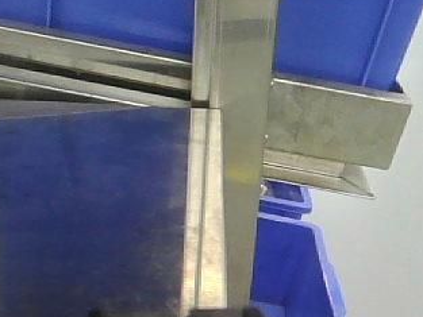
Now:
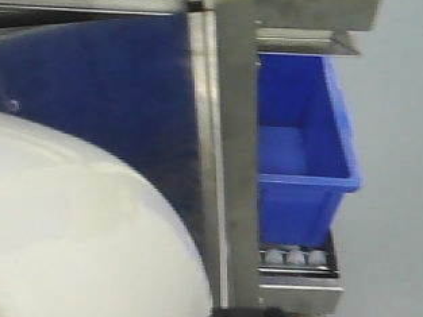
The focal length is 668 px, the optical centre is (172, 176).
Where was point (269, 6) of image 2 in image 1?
[278, 124]
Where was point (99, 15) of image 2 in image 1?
[92, 99]
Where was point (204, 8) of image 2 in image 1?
[210, 107]
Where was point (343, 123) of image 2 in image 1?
[334, 302]
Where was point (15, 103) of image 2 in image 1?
out of view
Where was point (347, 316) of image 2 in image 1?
out of view
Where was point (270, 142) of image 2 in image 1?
out of view
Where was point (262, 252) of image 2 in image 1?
out of view
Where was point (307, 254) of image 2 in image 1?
out of view
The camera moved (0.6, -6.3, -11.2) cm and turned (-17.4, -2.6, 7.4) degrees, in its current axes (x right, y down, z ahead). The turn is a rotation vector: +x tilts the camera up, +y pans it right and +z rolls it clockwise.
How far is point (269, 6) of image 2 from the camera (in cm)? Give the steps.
Match in image 1: (278, 124)
Lens distortion: small
With the camera's turn undone = (278, 124) rotated by (17.4, 2.6, -7.4) degrees = (297, -110)
Disparity in y = -110 - 6 = -116 px
Pixels from centre = -110 - 176 = -286 px
Depth = (focal length * move down - pixels from centre * move ahead) / disparity = (668 * (-6.3) - (-286) * (-11.2)) / (-116) = (-4208.4 - 3203.2) / (-116) = -7411.6 / (-116) = 63.9 cm
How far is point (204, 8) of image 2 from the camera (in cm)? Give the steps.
Match in image 1: (210, 107)
Lens distortion: small
With the camera's turn undone = (210, 107) rotated by (17.4, 2.6, -7.4) degrees = (221, -119)
Disparity in y = -119 - 8 = -127 px
Pixels from centre = -119 - 176 = -295 px
Depth = (focal length * move down - pixels from centre * move ahead) / disparity = (668 * (-6.3) - (-295) * (-11.2)) / (-127) = (-4208.4 - 3304) / (-127) = -7512.4 / (-127) = 59.2 cm
